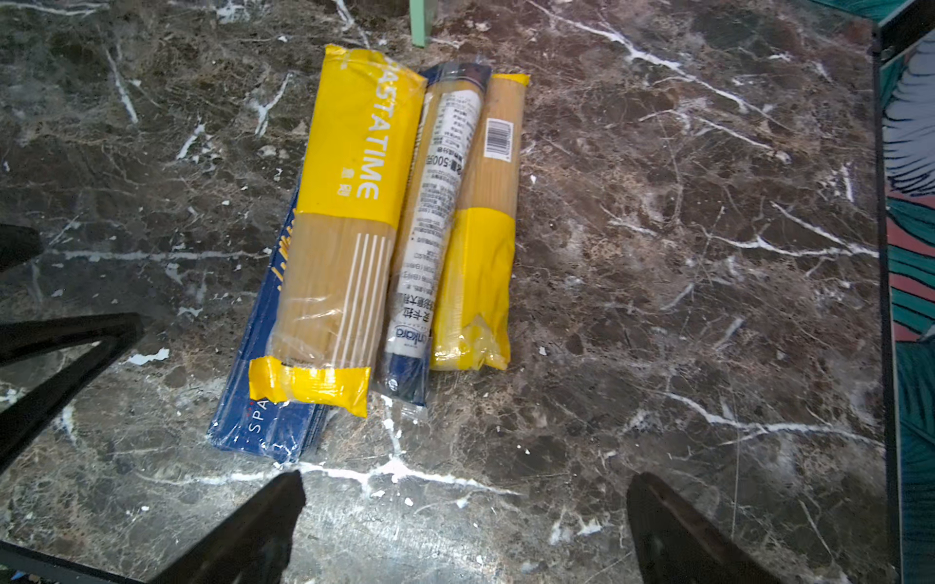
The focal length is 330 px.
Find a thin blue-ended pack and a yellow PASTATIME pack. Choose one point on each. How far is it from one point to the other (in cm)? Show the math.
Thin blue-ended pack: at (434, 218), depth ≈ 25.4 cm
Yellow PASTATIME pack: at (349, 218), depth ≈ 23.6 cm
Offset across the image ≈ 6.0 cm
Depth offset = 25.4 − 23.6 = 1.8 cm
Distance = √(offset across the image² + depth offset²) = √(6.0² + 1.8²) = 6.3 cm
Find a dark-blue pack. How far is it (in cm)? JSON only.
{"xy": [262, 419], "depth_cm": 23.5}
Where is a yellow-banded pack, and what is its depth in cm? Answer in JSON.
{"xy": [480, 252], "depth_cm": 26.7}
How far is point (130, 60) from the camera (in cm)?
32.0
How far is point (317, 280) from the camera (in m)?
0.224
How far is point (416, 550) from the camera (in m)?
0.252
